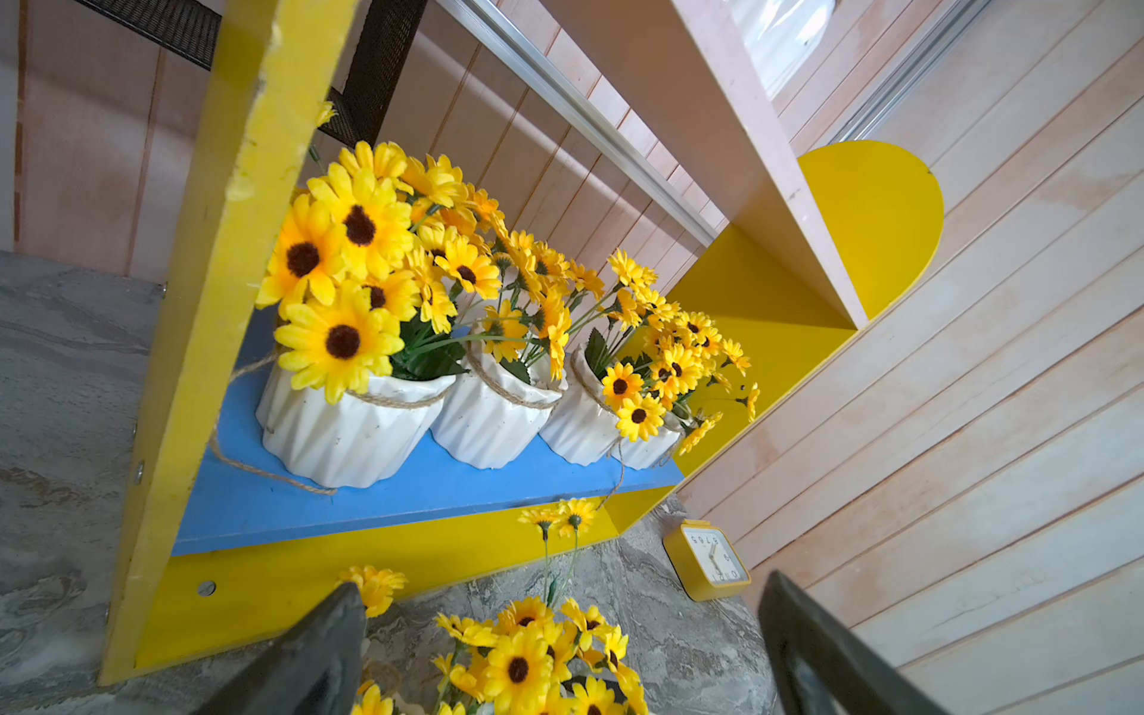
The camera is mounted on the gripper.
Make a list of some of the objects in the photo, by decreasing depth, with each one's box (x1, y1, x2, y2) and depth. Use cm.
- yellow alarm clock: [663, 520, 751, 601], 61.0 cm
- white flower pot: [610, 412, 684, 470], 42.8 cm
- white flower pot: [540, 346, 620, 465], 36.5 cm
- yellow artificial flower: [559, 499, 596, 537], 33.7 cm
- yellow artificial flower: [602, 363, 644, 410], 32.0 cm
- yellow artificial flower: [615, 396, 666, 442], 30.1 cm
- white flower pot: [431, 349, 562, 469], 27.5 cm
- yellow artificial flower: [482, 300, 529, 363], 24.0 cm
- yellow artificial flower: [435, 234, 501, 300], 20.8 cm
- white flower pot: [256, 365, 455, 488], 20.6 cm
- yellow artificial flower: [402, 155, 468, 207], 18.7 cm
- yellow artificial flower: [363, 269, 421, 322], 15.8 cm
- yellow artificial flower: [307, 163, 413, 278], 15.1 cm
- yellow artificial flower: [274, 282, 404, 404], 13.5 cm
- yellow artificial flower: [256, 194, 346, 318], 13.3 cm

